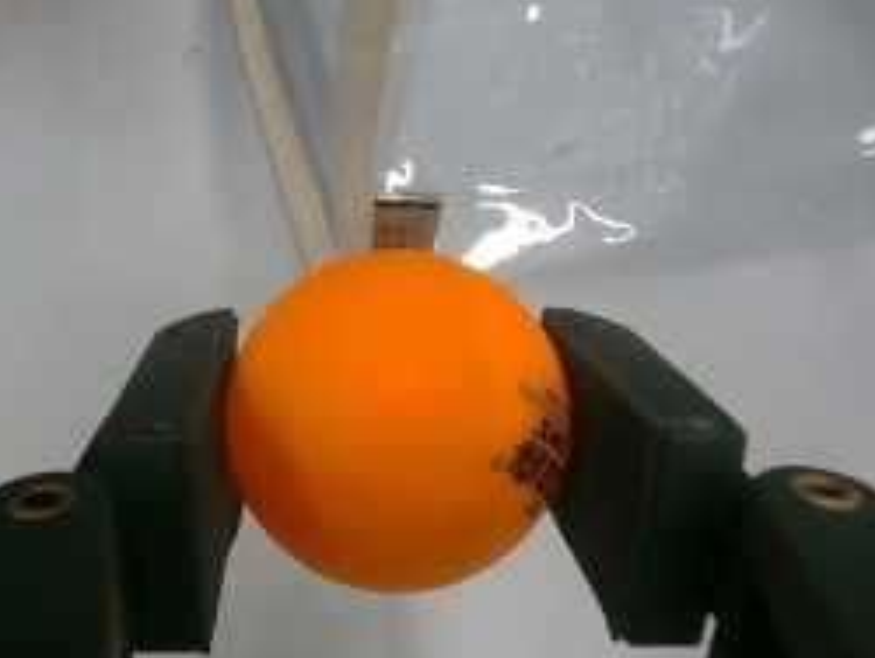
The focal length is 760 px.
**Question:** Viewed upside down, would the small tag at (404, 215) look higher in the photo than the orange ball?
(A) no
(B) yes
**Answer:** A

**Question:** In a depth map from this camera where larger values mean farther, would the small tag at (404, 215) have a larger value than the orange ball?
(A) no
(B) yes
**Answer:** B

